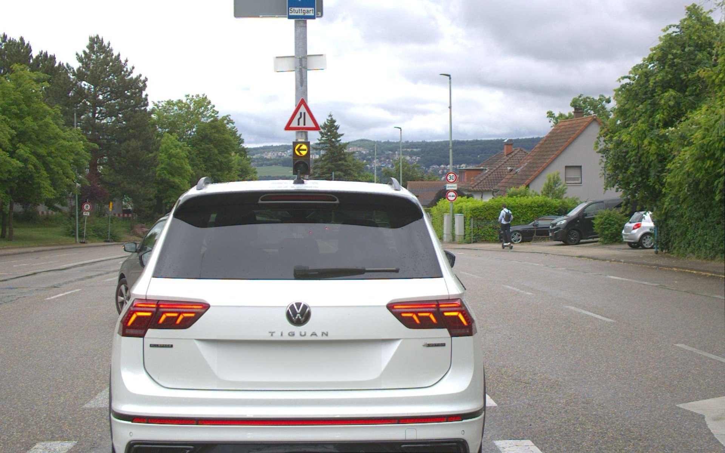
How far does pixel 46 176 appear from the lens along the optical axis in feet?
243

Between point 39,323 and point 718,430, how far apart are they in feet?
37.4

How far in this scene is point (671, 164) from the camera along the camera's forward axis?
40169mm

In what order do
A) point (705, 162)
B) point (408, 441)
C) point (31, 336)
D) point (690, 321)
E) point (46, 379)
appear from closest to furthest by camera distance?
point (408, 441), point (46, 379), point (31, 336), point (690, 321), point (705, 162)

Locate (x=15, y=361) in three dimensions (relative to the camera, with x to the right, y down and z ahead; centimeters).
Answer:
(-351, 141, 1317)

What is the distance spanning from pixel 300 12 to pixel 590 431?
68.4ft

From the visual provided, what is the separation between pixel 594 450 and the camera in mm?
8159

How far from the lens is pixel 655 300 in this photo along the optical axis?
22.2m

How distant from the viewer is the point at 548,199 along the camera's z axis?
64.9 m

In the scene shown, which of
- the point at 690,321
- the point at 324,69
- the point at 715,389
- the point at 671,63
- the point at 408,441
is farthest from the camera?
the point at 671,63

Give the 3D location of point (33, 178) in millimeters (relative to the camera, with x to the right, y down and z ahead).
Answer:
(-18797, -2500, 74524)

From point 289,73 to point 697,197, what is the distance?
14.9 meters

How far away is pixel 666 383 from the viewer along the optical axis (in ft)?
37.1

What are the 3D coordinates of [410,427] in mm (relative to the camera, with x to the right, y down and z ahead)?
(215, 863, 5472)

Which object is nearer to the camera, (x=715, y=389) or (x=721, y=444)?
(x=721, y=444)

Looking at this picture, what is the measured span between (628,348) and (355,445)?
9.31 metres

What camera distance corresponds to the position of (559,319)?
59.5 ft

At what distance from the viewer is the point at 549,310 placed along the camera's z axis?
64.2 ft

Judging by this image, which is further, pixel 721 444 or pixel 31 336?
pixel 31 336

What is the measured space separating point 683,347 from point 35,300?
12.1m

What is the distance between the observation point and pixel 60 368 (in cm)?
1245

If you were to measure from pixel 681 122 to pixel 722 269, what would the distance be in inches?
354
